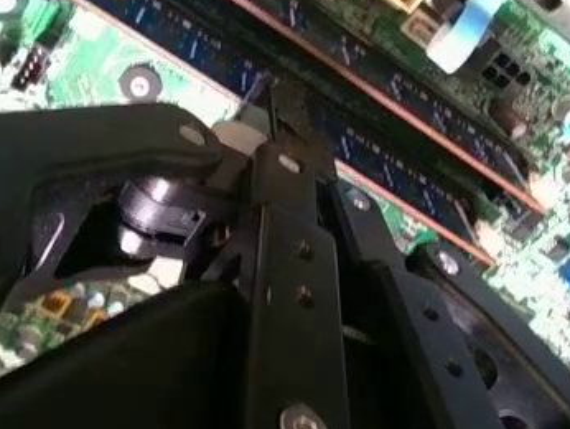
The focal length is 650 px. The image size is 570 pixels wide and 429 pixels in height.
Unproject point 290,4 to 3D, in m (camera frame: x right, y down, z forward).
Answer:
(0.001, -0.051, 0.154)

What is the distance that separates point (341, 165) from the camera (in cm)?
16.5

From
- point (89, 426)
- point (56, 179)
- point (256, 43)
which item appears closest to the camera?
point (89, 426)

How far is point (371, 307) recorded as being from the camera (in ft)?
0.321

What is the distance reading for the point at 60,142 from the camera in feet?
0.291

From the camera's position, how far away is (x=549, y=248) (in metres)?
0.218

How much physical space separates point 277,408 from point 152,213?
0.049 metres

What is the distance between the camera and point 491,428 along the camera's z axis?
78mm

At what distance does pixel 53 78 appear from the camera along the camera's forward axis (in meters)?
0.178

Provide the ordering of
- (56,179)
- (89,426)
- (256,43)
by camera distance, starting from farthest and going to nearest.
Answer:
(256,43) → (56,179) → (89,426)

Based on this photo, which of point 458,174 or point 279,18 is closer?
point 279,18

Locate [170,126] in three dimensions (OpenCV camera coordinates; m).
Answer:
(-0.019, -0.015, 0.109)

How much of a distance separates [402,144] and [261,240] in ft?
0.349

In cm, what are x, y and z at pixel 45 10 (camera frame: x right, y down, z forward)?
(-6.4, -5.4, 16.7)

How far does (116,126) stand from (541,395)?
0.246 feet

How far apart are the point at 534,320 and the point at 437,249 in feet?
0.444

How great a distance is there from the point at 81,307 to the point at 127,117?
13.5 centimetres

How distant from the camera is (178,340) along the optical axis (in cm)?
7.7

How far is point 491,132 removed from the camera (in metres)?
0.188

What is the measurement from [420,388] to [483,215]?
12.9cm

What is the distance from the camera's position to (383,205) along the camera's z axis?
0.667 feet

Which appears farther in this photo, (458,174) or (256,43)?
(458,174)

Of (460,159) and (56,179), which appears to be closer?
(56,179)
